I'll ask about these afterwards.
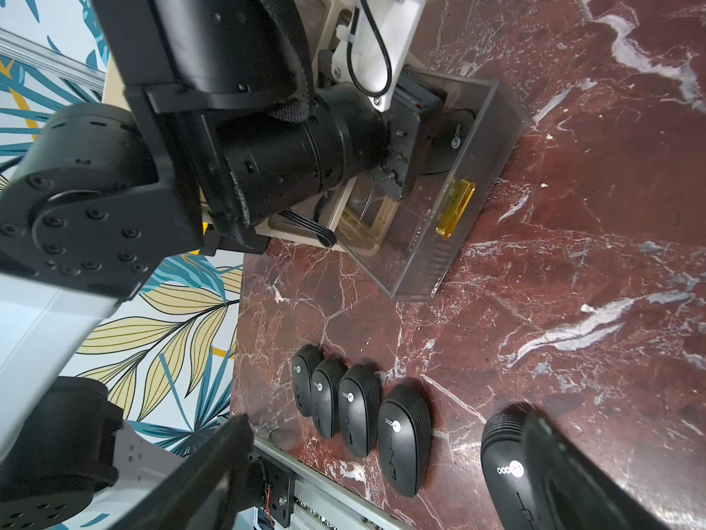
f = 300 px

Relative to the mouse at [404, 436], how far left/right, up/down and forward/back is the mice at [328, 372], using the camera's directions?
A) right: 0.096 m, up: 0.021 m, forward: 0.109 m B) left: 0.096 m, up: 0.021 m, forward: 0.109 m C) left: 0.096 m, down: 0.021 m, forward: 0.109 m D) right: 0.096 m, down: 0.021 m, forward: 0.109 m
B
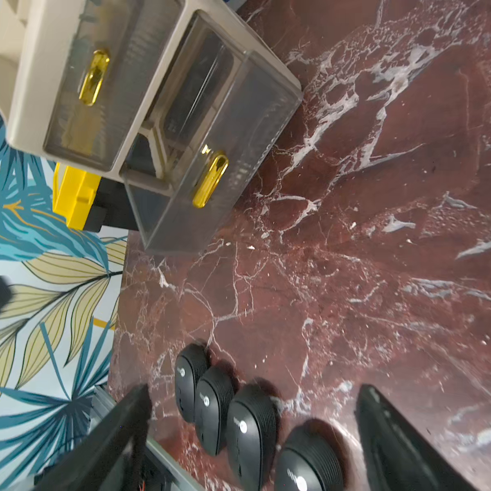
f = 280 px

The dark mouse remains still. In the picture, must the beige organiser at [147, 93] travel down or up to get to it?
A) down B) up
A
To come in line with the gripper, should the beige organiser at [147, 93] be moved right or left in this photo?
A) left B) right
B
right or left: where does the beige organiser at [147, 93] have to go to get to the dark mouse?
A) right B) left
A
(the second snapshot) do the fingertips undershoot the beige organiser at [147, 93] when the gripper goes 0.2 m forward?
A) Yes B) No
A
